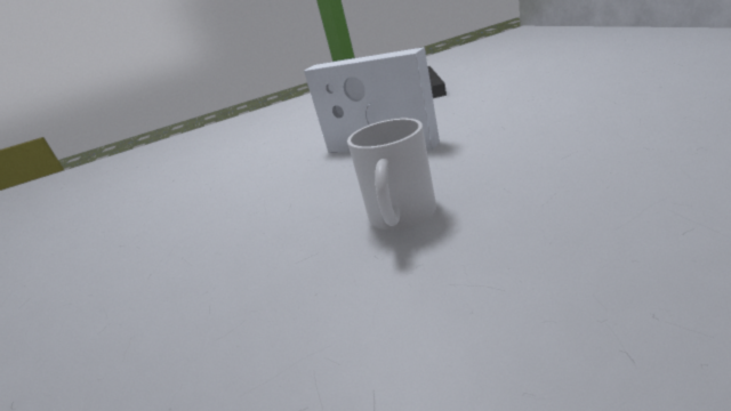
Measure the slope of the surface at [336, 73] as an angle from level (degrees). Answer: roughly 90 deg
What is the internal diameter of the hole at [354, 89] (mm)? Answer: roughly 31 millimetres
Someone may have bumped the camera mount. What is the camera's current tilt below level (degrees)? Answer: roughly 27 deg
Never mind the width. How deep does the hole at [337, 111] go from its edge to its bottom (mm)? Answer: roughly 10 millimetres
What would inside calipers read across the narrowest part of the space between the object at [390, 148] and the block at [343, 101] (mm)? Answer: roughly 110 millimetres
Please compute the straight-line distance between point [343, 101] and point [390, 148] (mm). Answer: roughly 227 millimetres
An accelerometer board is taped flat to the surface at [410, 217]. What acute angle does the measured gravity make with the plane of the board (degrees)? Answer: roughly 0 deg
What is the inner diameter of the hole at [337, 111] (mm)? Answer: roughly 18 millimetres
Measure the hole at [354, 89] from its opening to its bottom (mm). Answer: roughly 6 millimetres
